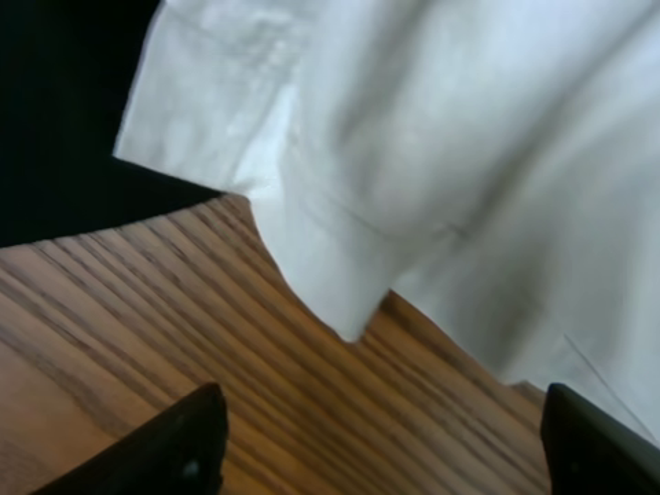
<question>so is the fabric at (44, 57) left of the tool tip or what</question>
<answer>Yep.</answer>
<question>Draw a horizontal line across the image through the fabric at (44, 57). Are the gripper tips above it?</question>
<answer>Nope.</answer>
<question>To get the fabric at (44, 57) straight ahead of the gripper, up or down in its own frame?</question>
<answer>Up.</answer>
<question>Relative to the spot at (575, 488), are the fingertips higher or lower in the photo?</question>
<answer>Higher.</answer>
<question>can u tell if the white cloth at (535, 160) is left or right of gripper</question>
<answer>Right.</answer>
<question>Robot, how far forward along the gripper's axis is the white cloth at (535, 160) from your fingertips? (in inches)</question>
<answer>About 1.8 inches.</answer>
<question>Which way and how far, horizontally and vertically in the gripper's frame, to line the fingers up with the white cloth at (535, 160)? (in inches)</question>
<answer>1.6 inches to the right; 1.6 inches up.</answer>
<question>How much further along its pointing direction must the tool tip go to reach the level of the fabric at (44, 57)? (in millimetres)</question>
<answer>About 47 millimetres.</answer>
